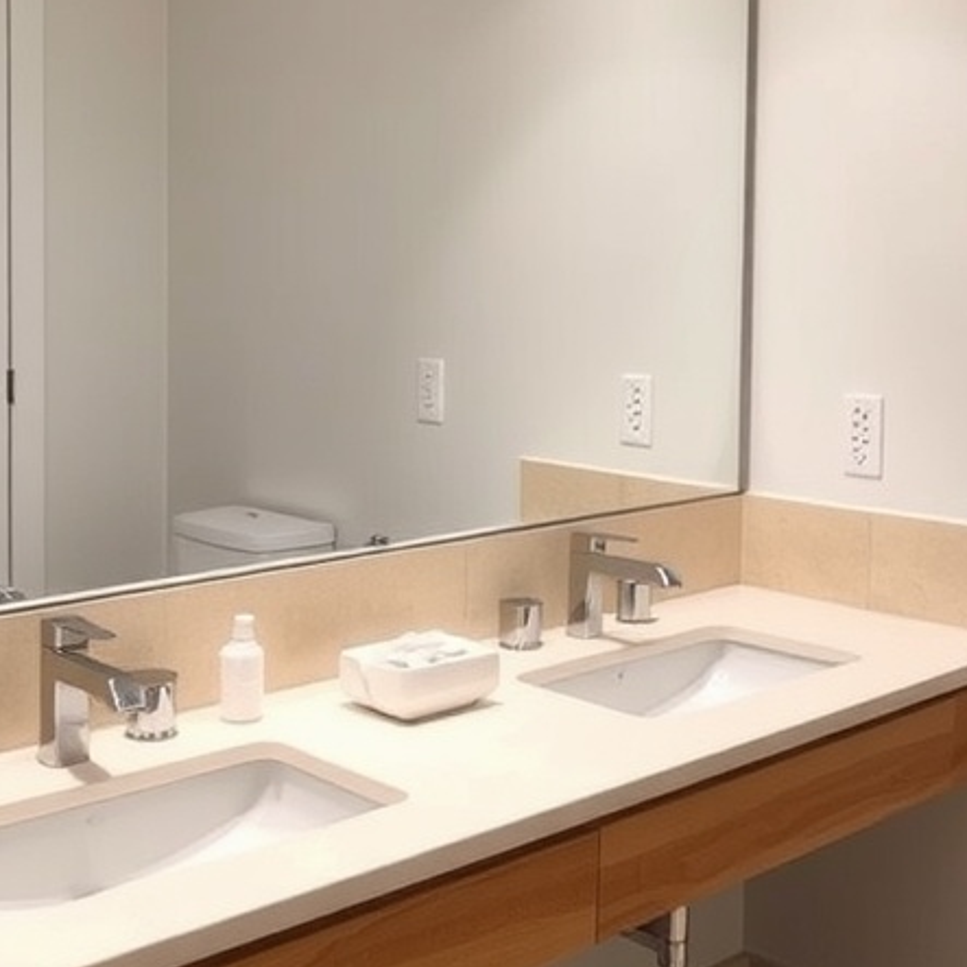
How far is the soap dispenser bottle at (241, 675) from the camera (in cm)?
199.0
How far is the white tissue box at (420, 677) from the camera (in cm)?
202.3
